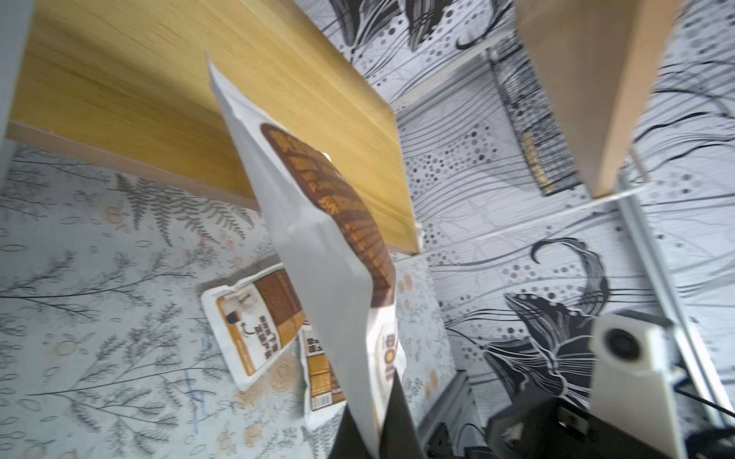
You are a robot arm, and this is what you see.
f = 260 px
Would you say the point at <262, 371> or the point at <141, 342> is farther from the camera? the point at <262, 371>
Would you say the point at <180, 101> or the point at <456, 93> is farther from the camera? the point at <456, 93>
Would you say the point at <257, 89> or the point at <668, 180> is farther from the camera? the point at <668, 180>
please estimate depth for the point at <636, 367> 17.6 cm
I want to know how far the point at <262, 371> is from the point at <668, 180>. 79.2 cm
How long would a straight line from the point at <141, 342> to the point at <456, 93> be? 83.7 cm
